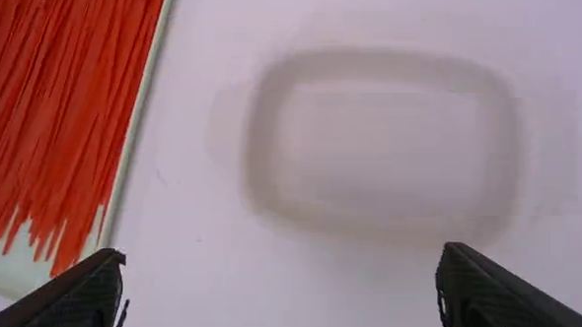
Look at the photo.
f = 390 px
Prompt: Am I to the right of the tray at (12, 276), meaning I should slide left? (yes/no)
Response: yes

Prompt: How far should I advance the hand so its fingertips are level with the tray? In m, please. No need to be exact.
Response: 0.18

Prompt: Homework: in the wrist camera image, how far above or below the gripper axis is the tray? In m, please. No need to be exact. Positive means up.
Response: -0.20

